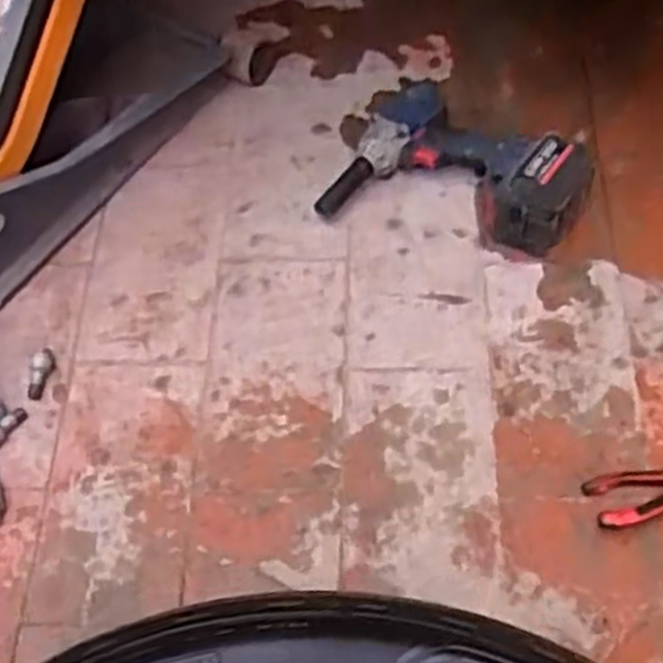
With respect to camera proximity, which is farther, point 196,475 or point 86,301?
point 86,301

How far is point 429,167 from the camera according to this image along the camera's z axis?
3.794 feet

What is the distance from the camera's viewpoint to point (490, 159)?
1.093m

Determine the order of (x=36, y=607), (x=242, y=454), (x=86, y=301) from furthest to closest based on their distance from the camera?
(x=86, y=301), (x=242, y=454), (x=36, y=607)

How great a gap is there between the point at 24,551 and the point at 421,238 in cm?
58.4

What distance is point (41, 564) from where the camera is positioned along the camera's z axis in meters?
0.859

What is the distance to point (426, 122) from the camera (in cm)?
115.5

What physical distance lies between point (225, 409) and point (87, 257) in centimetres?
29.3

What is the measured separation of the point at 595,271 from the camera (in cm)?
104.9

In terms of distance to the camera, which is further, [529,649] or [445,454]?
[445,454]

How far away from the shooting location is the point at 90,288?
3.576 ft

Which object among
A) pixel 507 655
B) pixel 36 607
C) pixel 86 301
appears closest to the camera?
pixel 507 655

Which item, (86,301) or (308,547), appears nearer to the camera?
(308,547)

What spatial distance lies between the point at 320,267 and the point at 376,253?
0.070 m

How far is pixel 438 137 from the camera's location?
3.803 feet

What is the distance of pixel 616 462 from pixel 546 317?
0.191m

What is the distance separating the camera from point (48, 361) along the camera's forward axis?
0.998m

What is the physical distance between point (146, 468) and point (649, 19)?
3.235 feet

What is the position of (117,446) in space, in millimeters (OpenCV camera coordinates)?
(-227, 123, 936)

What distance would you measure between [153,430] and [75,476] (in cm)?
9.4

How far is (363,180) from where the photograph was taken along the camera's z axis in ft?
3.713

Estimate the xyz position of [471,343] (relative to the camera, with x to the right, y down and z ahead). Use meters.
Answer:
(0.155, 0.017, 1.000)

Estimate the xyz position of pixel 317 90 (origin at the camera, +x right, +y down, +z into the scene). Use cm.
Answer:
(-1.9, -31.7, 126.9)
